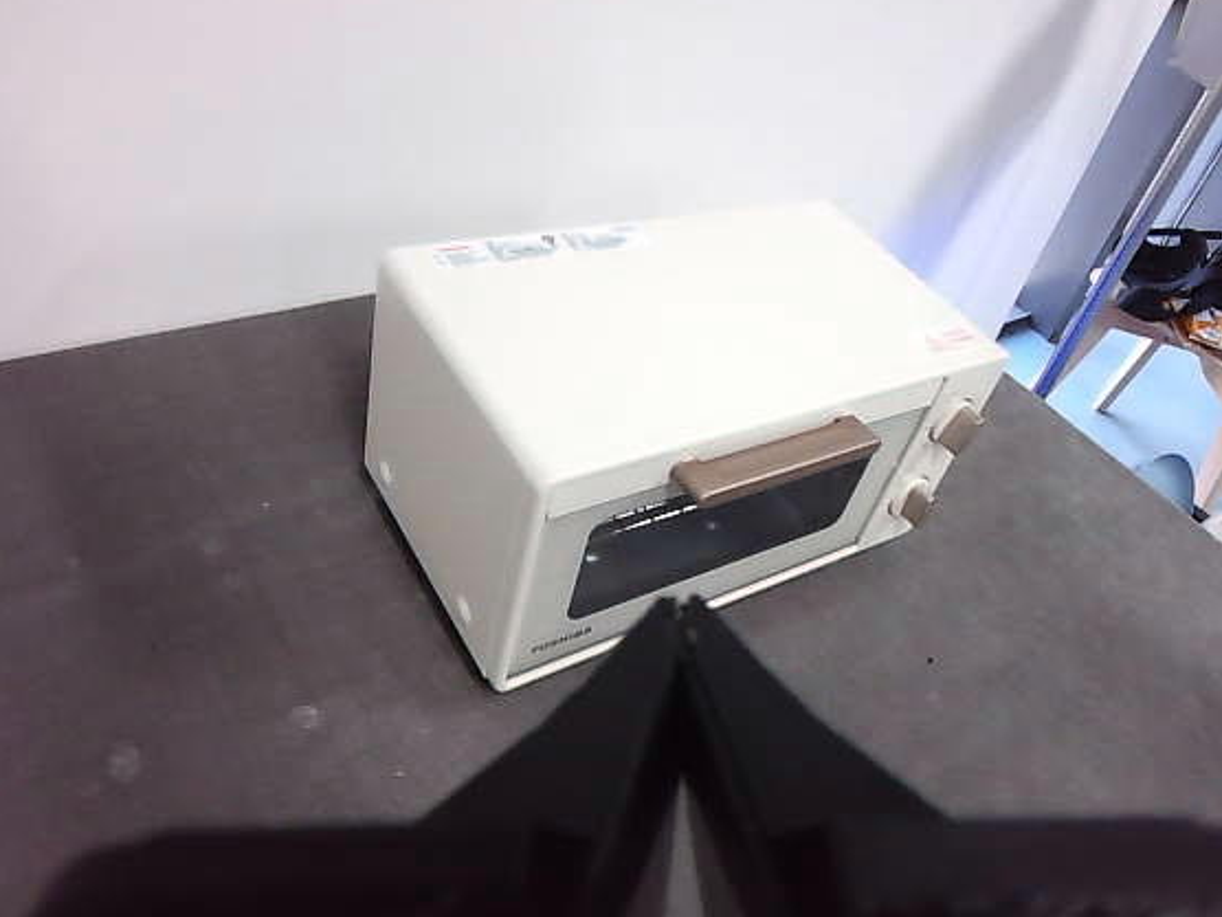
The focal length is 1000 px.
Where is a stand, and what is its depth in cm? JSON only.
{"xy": [1174, 159], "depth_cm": 119.7}
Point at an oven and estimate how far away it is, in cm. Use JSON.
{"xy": [664, 339], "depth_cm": 57.3}
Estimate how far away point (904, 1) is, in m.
1.06
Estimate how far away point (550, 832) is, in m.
0.06
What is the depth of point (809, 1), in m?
0.97
